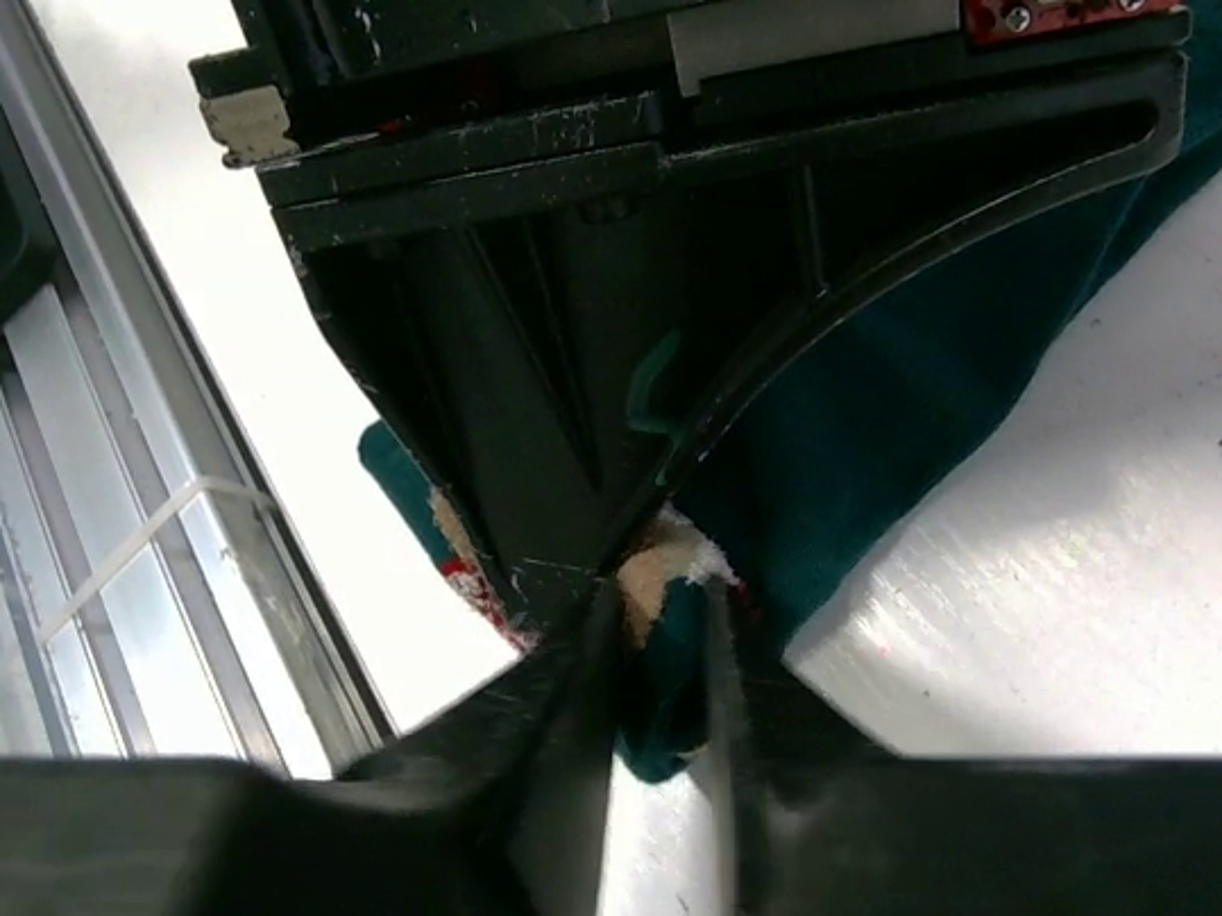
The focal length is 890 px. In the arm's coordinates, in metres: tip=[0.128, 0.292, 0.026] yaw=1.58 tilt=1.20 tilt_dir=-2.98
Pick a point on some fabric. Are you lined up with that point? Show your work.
Fabric: pixel (905, 391)
Where the gripper would land, going straight down: (706, 622)
Gap right in the picture ≈ 0.040 m
Gap up in the picture ≈ 0.039 m
Picture right, in the arm's axes = (cos(yaw), sin(yaw)) = (cos(1.58), sin(1.58)) = (-0.009, 1.000)
Picture up, in the arm's axes = (-sin(yaw), cos(yaw)) = (-1.000, -0.009)
Move = gap right × picture right + gap up × picture up = 0.040 × (-0.009, 1.000) + 0.039 × (-1.000, -0.009) = (-0.039, 0.040) m
New position = tip + move = (0.128, 0.292) + (-0.039, 0.040) = (0.089, 0.332) m
Length of the move = √((-0.039)² + 0.040²) = 0.056 m
Lined up (within 0.02 m)? 0.056 ≥ 0.02, so no
